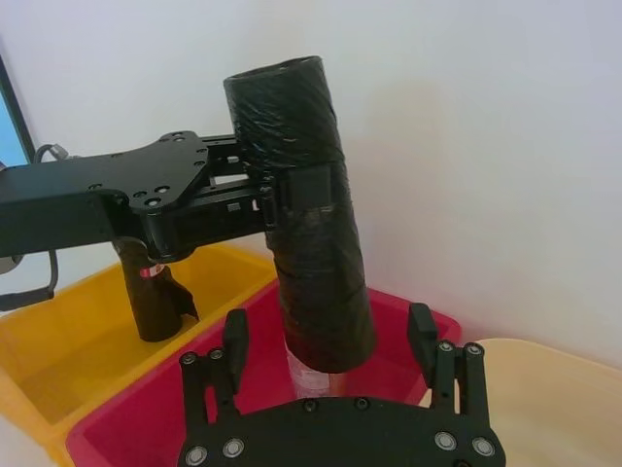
**Question:** Work out which of the point at x=311, y=70 and the point at x=536, y=344 is closer to the camera. Return JSON.
**Answer:** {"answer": "point at x=311, y=70"}

**Question:** Say the depth of the point at x=379, y=60. Answer in centimeters. Return JSON.
**Answer:** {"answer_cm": 27.6}

**Question:** I wonder if the point at x=262, y=266 is further away from the camera than the point at x=516, y=422. Return JSON.
**Answer:** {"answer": true}

**Question:** If I'm looking through this camera, how far away is the point at x=183, y=52? Answer in centimeters. Return JSON.
**Answer:** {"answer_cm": 39.8}

**Question:** how far away is the point at x=262, y=266 from the point at x=311, y=70
Answer in centimeters. Return JSON.
**Answer:** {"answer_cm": 29.1}

**Question:** camera to the point at x=325, y=245 distance pls
Answer in centimeters. Return JSON.
**Answer:** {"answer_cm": 17.2}

